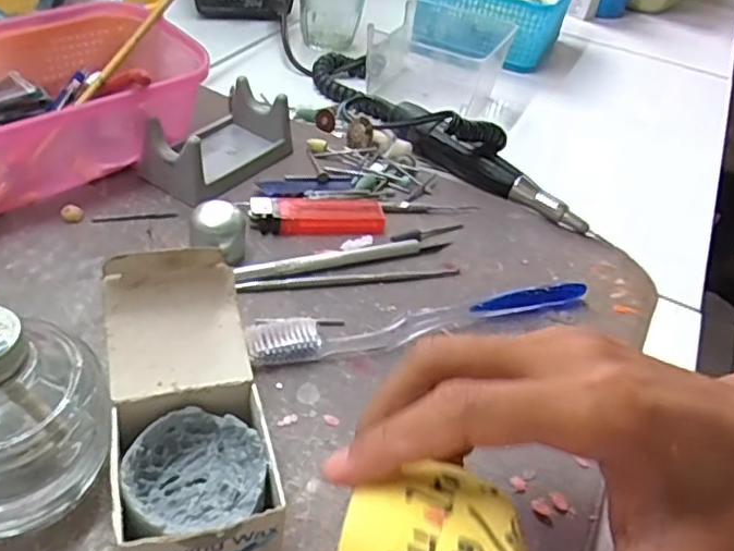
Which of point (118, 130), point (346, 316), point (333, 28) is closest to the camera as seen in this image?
point (346, 316)

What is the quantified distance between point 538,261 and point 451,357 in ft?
0.651

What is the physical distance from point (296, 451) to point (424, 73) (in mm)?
383

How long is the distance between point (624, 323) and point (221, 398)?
22.5cm

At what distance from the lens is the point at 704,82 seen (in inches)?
26.39

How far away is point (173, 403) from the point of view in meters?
0.240

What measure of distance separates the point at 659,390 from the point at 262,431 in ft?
0.424

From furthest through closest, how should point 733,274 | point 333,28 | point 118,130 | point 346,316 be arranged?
1. point 733,274
2. point 333,28
3. point 118,130
4. point 346,316

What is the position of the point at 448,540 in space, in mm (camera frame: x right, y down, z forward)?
(21, 72, 185)

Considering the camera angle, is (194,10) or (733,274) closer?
(194,10)

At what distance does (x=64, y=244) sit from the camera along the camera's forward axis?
13.38 inches

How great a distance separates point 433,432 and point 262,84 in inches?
18.10

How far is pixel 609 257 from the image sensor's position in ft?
1.329

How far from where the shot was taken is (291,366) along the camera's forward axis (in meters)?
0.303

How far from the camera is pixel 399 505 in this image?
193 mm

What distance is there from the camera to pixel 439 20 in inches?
22.17

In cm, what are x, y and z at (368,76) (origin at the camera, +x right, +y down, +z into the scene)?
(0.1, -16.4, 52.9)

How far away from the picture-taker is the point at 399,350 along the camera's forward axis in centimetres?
32.4

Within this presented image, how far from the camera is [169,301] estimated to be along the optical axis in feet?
0.840

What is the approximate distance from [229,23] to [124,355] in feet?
1.537

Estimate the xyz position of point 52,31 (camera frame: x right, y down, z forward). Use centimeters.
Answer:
(-21.1, -16.4, 41.0)

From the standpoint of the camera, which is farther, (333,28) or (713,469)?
(333,28)

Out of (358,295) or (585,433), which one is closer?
(585,433)
